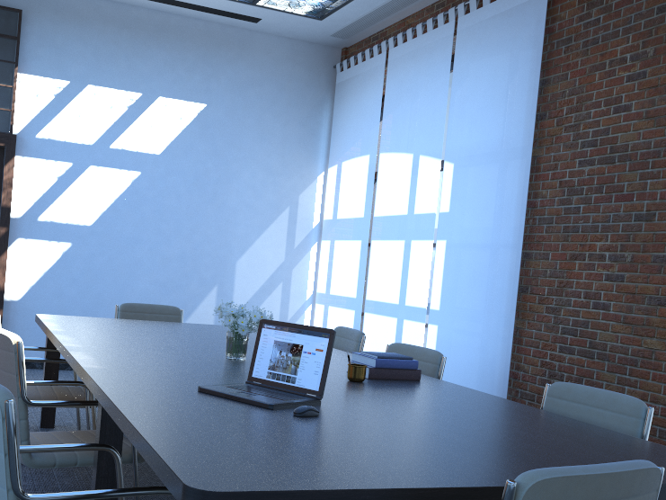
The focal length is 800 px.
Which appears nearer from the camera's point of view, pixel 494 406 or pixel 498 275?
pixel 494 406

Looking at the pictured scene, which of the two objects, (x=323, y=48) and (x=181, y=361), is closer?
(x=181, y=361)

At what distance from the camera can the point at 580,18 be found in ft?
19.6

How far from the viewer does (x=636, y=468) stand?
1848mm

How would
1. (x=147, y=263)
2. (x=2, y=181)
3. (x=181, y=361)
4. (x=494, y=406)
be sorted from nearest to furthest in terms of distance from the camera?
(x=494, y=406)
(x=181, y=361)
(x=2, y=181)
(x=147, y=263)

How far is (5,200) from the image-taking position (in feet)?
26.5

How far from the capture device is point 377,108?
28.1ft

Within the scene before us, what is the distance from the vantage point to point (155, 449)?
6.51 feet

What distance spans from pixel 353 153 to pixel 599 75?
3.65m

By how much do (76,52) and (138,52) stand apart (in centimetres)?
66

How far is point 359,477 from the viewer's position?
191cm

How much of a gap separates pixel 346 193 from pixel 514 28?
3.04m

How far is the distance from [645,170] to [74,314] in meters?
5.88

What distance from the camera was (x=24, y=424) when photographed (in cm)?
327

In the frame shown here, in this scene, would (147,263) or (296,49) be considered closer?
(147,263)

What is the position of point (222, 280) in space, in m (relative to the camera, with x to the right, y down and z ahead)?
(-1.28, 0.35, 9.15)

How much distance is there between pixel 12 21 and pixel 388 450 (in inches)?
292

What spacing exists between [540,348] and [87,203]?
5.06 meters

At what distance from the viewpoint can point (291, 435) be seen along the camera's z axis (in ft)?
7.62

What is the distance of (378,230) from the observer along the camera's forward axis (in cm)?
827

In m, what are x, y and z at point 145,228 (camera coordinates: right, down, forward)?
(-2.09, -0.24, 8.78)

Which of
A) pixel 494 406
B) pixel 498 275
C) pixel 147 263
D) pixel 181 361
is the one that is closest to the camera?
pixel 494 406

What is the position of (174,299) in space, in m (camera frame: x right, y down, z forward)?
(-1.79, 0.55, 8.92)
